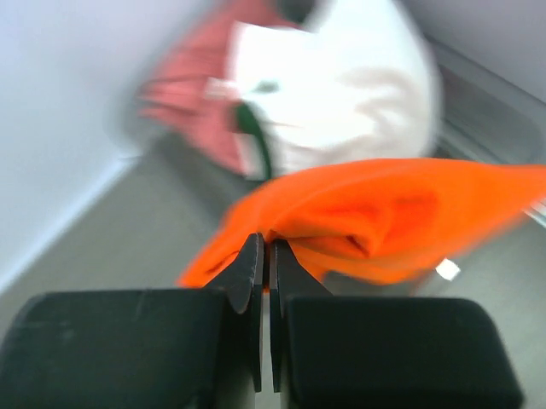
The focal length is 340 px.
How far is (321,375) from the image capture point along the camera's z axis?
0.097 feet

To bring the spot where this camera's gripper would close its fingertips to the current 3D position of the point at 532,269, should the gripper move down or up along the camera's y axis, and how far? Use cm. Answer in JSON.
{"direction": "down", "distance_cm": 4.8}

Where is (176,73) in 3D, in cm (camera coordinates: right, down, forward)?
(-11.9, -15.9, 40.4)

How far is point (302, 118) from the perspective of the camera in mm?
356

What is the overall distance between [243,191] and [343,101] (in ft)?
0.56

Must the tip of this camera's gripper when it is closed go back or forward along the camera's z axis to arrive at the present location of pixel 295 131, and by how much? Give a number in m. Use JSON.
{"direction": "forward", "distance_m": 0.210}

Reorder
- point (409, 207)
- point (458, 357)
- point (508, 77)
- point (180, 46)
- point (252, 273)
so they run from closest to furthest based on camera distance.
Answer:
point (458, 357) → point (252, 273) → point (409, 207) → point (508, 77) → point (180, 46)

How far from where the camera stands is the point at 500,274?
0.34 m

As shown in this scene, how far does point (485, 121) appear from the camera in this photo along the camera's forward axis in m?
0.34

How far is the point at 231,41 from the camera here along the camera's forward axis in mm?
414

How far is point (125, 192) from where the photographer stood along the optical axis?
0.49 meters

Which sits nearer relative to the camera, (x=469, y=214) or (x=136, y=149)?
(x=469, y=214)

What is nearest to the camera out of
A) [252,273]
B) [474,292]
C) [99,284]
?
[252,273]

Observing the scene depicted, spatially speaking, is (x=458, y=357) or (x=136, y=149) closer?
(x=458, y=357)

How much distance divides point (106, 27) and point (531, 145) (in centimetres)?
46.8

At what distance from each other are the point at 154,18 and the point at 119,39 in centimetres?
5.0

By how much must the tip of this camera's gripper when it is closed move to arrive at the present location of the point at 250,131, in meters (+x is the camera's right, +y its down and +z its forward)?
(-0.023, -0.096, 0.212)

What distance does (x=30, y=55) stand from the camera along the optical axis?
34.3cm

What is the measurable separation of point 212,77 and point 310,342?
42.7cm

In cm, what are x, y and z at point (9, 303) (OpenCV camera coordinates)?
(-39.8, 15.0, 49.7)

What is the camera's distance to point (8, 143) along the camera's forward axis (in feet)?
1.27

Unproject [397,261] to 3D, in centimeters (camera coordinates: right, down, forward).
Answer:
(5.3, 2.5, 14.4)

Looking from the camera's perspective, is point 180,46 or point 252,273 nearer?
point 252,273

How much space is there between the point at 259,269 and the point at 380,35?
11.36 inches

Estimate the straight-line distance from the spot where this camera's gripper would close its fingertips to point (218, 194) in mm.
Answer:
306

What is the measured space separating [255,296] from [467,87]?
0.34 m

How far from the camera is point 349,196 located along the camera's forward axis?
13.0cm
